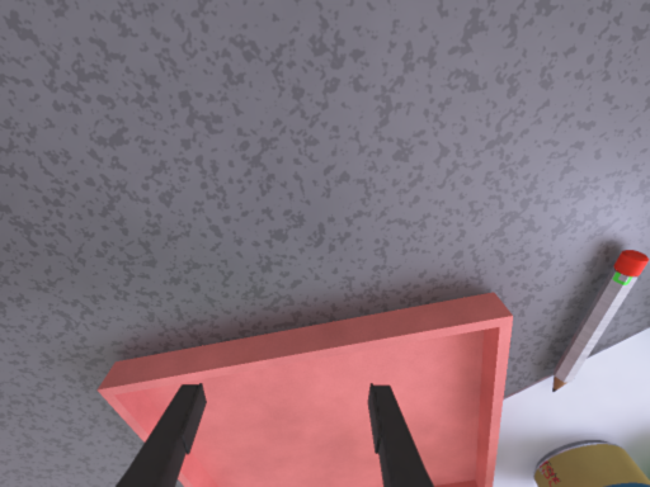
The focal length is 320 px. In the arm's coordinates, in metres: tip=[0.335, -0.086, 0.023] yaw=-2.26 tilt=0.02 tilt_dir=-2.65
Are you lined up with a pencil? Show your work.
Pencil: pixel (599, 315)
Going straight down, the gripper lands at: (292, 317)
Gap right in the picture ~ 0.150 m
Gap up in the picture ~ 0.008 m
Picture right, in the arm's axes = (cos(yaw), sin(yaw)) = (cos(-2.26), sin(-2.26)) = (-0.636, -0.772)
Picture up, in the arm's axes = (-sin(yaw), cos(yaw)) = (0.772, -0.636)
Move = gap right * picture right + gap up * picture up = 0.150 * (-0.636, -0.772) + 0.008 * (0.772, -0.636) = (-0.089, -0.121) m
New position = tip + move = (0.335, -0.086) + (-0.089, -0.121) = (0.246, -0.207) m
Length of the move = sqrt((-0.089)**2 + (-0.121)**2) = 0.150 m
Lined up (within 0.02 m)? 0.150 >= 0.02, so no
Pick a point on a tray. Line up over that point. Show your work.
Tray: pixel (329, 397)
Going straight down, the gripper lands at: (292, 317)
Gap right in the picture ~ 0.021 m
Gap up in the picture ~ -0.058 m
Picture right, in the arm's axes = (cos(yaw), sin(yaw)) = (cos(-2.26), sin(-2.26)) = (-0.636, -0.772)
Picture up, in the arm's axes = (-sin(yaw), cos(yaw)) = (0.772, -0.636)
Move = gap right * picture right + gap up * picture up = 0.021 * (-0.636, -0.772) + (-0.058) * (0.772, -0.636) = (-0.058, 0.021) m
New position = tip + move = (0.335, -0.086) + (-0.058, 0.021) = (0.277, -0.065) m
Length of the move = sqrt((-0.058)**2 + 0.021**2) = 0.062 m
Lined up to begin with (within 0.02 m)? 0.062 >= 0.02, so no
